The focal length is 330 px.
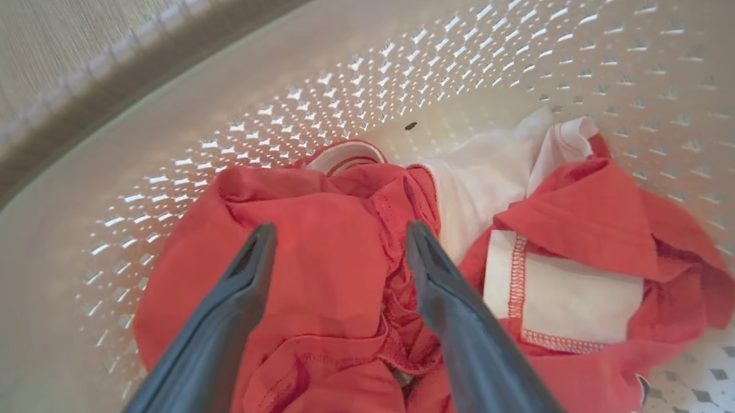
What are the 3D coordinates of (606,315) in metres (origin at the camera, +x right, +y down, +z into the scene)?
(0.114, 0.052, 0.161)

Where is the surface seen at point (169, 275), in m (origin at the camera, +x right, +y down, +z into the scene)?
(-0.091, 0.032, 0.147)

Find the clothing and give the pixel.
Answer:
[595, 207]

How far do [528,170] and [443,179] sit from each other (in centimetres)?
5.2

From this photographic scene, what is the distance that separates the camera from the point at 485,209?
20.0cm

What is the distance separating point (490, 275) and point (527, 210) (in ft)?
0.124

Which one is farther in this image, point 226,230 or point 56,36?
point 56,36

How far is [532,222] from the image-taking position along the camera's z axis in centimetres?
16.2

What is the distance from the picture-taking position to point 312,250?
0.159m

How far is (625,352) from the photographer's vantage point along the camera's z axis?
0.150 m

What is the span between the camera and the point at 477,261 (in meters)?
0.181

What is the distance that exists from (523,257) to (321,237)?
0.103 m

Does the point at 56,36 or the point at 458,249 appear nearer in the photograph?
the point at 458,249

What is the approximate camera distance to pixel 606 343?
15.9 centimetres

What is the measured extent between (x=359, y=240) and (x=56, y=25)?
299mm

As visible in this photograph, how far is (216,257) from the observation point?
0.144m

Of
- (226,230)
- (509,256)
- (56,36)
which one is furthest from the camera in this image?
(56,36)

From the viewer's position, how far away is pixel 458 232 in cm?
19.1
